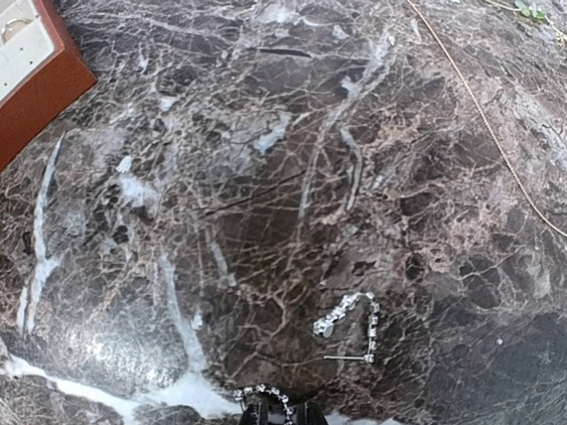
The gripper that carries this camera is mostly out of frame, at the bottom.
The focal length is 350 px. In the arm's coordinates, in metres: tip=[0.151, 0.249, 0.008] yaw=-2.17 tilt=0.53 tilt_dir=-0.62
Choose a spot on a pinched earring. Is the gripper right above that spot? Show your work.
Pinched earring: at (268, 389)
Where the gripper would land: (281, 414)
Gap right in the image ≈ -0.004 m
Gap up in the image ≈ 0.008 m
Image right, in the arm's axes = (cos(yaw), sin(yaw)) = (cos(-2.17), sin(-2.17)) = (-0.564, -0.826)
Image up, in the arm's axes = (-sin(yaw), cos(yaw)) = (0.826, -0.564)
Move = gap right × image right + gap up × image up = -0.004 × (-0.564, -0.826) + 0.008 × (0.826, -0.564) = (0.009, -0.001) m
Goal = tip + move = (0.151, 0.249) + (0.009, -0.001) = (0.160, 0.248) m
Distance to move = √(0.009² + (-0.001)²) = 0.009 m
Lined up (within 0.02 m)? 0.009 < 0.02, so yes
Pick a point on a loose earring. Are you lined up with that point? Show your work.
Loose earring: at (373, 326)
Where the gripper would land: (281, 414)
Gap right in the image ≈ 0.027 m
Gap up in the image ≈ 0.027 m
Image right, in the arm's axes = (cos(yaw), sin(yaw)) = (cos(-2.17), sin(-2.17)) = (-0.564, -0.826)
Image up, in the arm's axes = (-sin(yaw), cos(yaw)) = (0.826, -0.564)
Move = gap right × image right + gap up × image up = 0.027 × (-0.564, -0.826) + 0.027 × (0.826, -0.564) = (0.007, -0.038) m
Goal = tip + move = (0.151, 0.249) + (0.007, -0.038) = (0.158, 0.211) m
Distance to move = √(0.007² + (-0.038)²) = 0.039 m
Lined up (within 0.02 m)? 0.039 ≥ 0.02, so no
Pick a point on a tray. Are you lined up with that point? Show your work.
Tray: at (39, 96)
Where the gripper would land: (281, 414)
Gap right in the image ≈ -0.080 m
Gap up in the image ≈ 0.100 m
Image right, in the arm's axes = (cos(yaw), sin(yaw)) = (cos(-2.17), sin(-2.17)) = (-0.564, -0.826)
Image up, in the arm's axes = (-sin(yaw), cos(yaw)) = (0.826, -0.564)
Move = gap right × image right + gap up × image up = -0.080 × (-0.564, -0.826) + 0.100 × (0.826, -0.564) = (0.128, 0.010) m
Goal = tip + move = (0.151, 0.249) + (0.128, 0.010) = (0.279, 0.259) m
Distance to move = √(0.128² + 0.010²) = 0.128 m
Lined up (within 0.02 m)? 0.128 ≥ 0.02, so no
